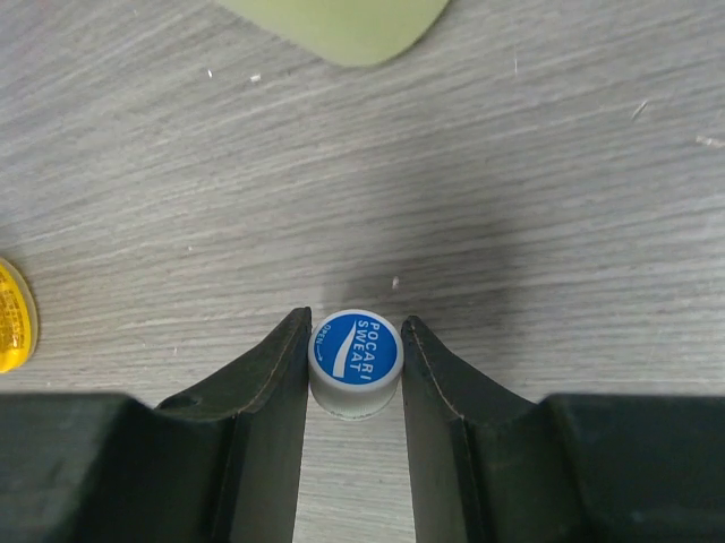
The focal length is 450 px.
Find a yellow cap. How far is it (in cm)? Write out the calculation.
Pixel: (18, 316)
Endpoints: (18, 273), (18, 365)
Size in the image = 365 − 273 = 92 px
Real size ≈ 5.1 cm
Distance = focal length × real size ÷ size in the image = 450 × 5.1 ÷ 92 = 24.9 cm
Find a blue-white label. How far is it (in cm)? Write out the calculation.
Pixel: (356, 347)
Endpoints: (314, 348), (397, 348)
Size in the image = 397 − 314 = 83 px
Real size ≈ 2.4 cm
Distance = focal length × real size ÷ size in the image = 450 × 2.4 ÷ 83 = 13.0 cm
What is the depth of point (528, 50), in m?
0.124
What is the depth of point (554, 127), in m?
0.125
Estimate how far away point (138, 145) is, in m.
0.190
